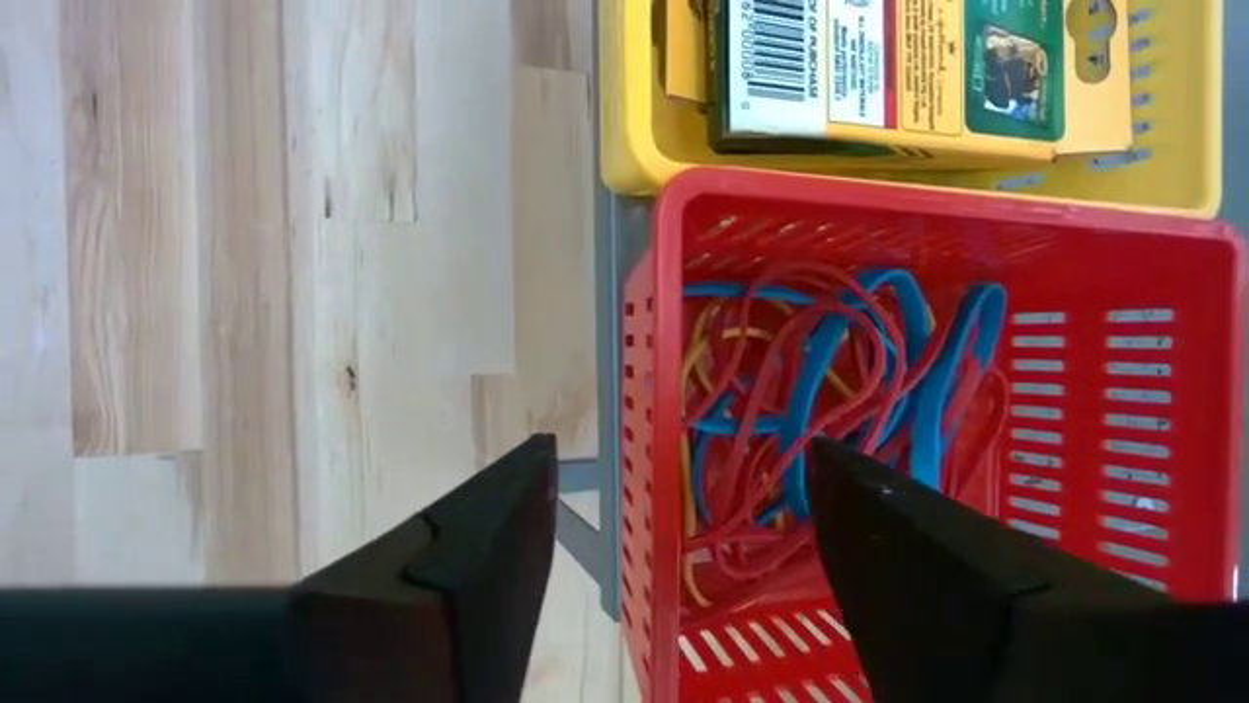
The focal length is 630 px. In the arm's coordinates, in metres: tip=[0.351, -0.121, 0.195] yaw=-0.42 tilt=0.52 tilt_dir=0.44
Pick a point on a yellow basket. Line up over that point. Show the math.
Yellow basket: pixel (1164, 176)
Where the gripper would land: (496, 402)
Error right in the image ≈ 0.134 m
Error up in the image ≈ 0.065 m
Image right, in the arm's axes = (cos(yaw), sin(yaw)) = (cos(-0.42), sin(-0.42)) = (0.913, -0.408)
Image up, in the arm's axes = (-sin(yaw), cos(yaw)) = (0.408, 0.913)
Move = error right × image right + error up × image up = 0.134 × (0.913, -0.408) + 0.065 × (0.408, 0.913) = (0.149, 0.005) m
Target = tip + move = (0.351, -0.121) + (0.149, 0.005) = (0.500, -0.116) m
Length of the move = √(0.149² + 0.005²) = 0.149 m
Already lined up (within 0.02 m)? 0.149 ≥ 0.02, so no
